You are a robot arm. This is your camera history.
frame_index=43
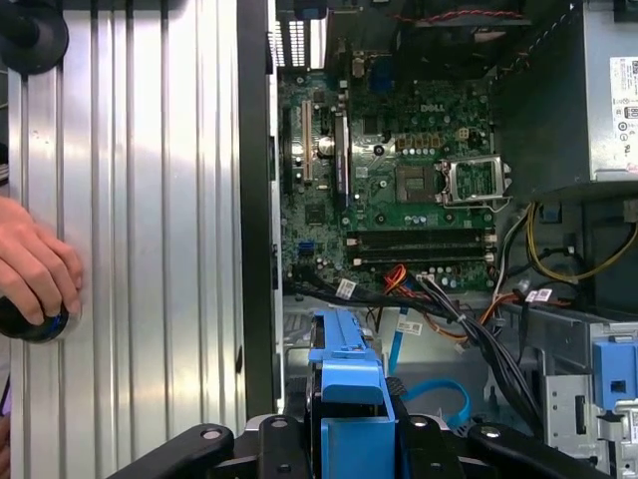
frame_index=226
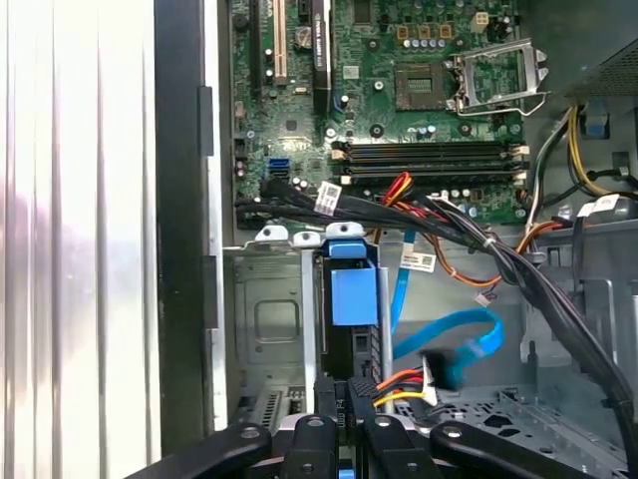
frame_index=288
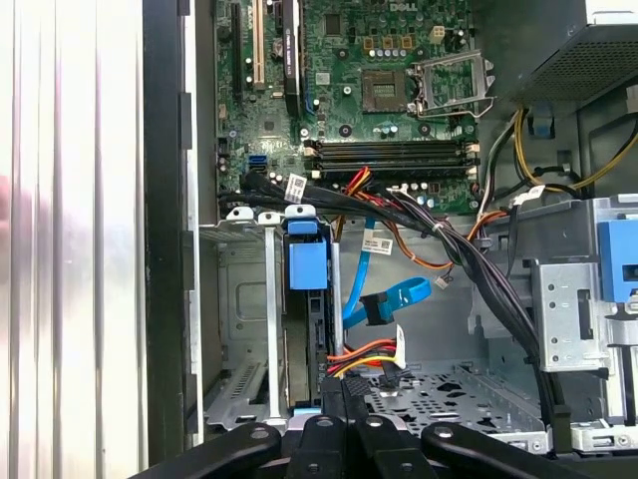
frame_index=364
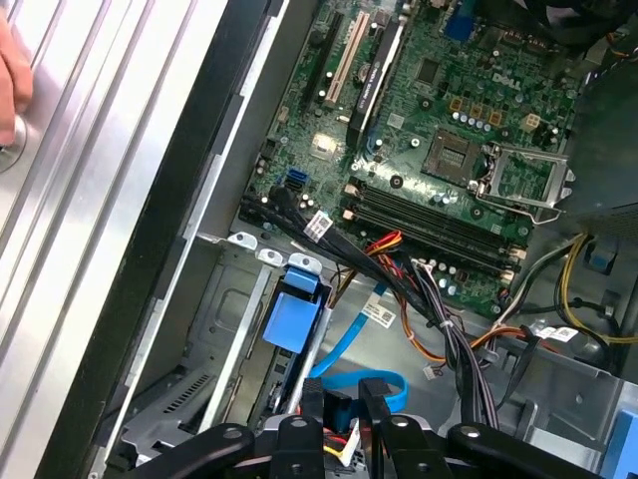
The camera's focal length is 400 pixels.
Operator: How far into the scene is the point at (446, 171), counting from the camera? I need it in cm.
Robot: 34.6
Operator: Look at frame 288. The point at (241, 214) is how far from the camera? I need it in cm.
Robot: 22.2
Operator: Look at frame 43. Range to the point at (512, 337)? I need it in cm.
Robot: 38.5
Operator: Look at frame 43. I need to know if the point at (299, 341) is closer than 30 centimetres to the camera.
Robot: nope
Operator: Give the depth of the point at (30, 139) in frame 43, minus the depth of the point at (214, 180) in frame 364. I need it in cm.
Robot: 25.1
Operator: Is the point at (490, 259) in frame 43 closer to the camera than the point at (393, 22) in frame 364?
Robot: nope
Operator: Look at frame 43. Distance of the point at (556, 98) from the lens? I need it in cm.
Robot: 33.2
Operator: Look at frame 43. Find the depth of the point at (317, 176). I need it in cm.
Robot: 43.1
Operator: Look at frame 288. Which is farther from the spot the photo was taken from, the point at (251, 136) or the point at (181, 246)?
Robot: point at (251, 136)
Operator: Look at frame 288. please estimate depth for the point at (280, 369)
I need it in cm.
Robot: 22.5
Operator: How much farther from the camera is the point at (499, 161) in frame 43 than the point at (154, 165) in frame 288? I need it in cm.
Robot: 20.2
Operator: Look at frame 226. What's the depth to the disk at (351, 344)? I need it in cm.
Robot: 18.9
